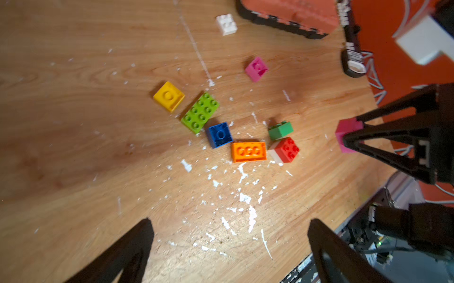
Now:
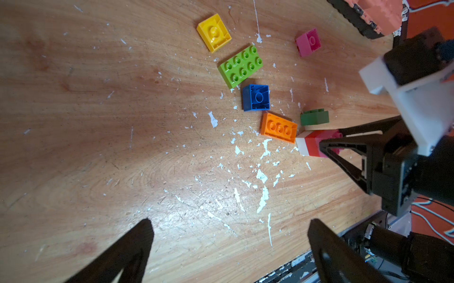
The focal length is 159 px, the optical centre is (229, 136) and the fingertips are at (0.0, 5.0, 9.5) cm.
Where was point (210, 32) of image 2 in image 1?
[165, 97]
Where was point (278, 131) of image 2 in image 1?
[248, 154]
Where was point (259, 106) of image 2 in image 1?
[223, 141]
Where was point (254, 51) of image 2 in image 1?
[207, 97]
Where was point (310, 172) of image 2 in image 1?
[292, 178]
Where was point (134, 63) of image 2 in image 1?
[109, 145]
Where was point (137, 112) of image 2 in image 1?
[120, 184]
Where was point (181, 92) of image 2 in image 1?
[153, 153]
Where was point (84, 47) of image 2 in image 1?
[67, 149]
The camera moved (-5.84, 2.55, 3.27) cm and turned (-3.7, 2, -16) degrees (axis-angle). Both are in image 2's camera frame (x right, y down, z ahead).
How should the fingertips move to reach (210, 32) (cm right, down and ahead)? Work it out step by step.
Same point in image 1: (165, 97)
Lens distortion: small
With the camera's turn undone = (165, 97) rotated by (3.7, -2, 16) degrees = (172, 68)
Shift in x = 172 − 210 = -38 px
Pixels from centre = 172 − 229 = -57 px
Depth = (focal length × move right − pixels from centre × move ahead) ÷ shift = (159 × (-5.84) − (-57) × 3.27) ÷ (-38) = (-928.56 − (-186.39)) ÷ (-38) = -742.17 ÷ (-38) = 19.5 cm
Right of the camera ≈ -2.4 cm
Down from the camera ≈ -12.0 cm
Offset = (right, down, depth) − fingertips = (-2.4, -12.0, 19.5) − (0.0, 5.0, 9.5) = (-2.4, -17.0, 10.0) cm
Would closing now pinch that exact spot? no
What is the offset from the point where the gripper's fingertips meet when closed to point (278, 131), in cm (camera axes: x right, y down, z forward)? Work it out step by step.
Same point in image 1: (248, 154)
Lens distortion: small
With the camera's turn undone = (248, 154) rotated by (3.7, -2, 16) degrees = (238, 147)
Shift in x = 238 − 278 = -40 px
Pixels from centre = 238 − 229 = 9 px
Depth = (focal length × move right − pixels from centre × move ahead) ÷ shift = (159 × (-5.84) − 9 × 3.27) ÷ (-40) = (-928.56 − 29.43) ÷ (-40) = -957.99 ÷ (-40) = 23.9 cm
Right of the camera = (x − centre x) × depth ÷ focal length = (278 − 229) × 23.9 ÷ 159 = 7.4 cm
Down from the camera = (y − centre y) × depth ÷ focal length = (131 − 136) × 23.9 ÷ 159 = -0.8 cm
Offset = (right, down, depth) − fingertips = (7.4, -0.8, 23.9) − (0.0, 5.0, 9.5) = (7.4, -5.8, 14.4) cm
Would closing now pinch that exact spot? no
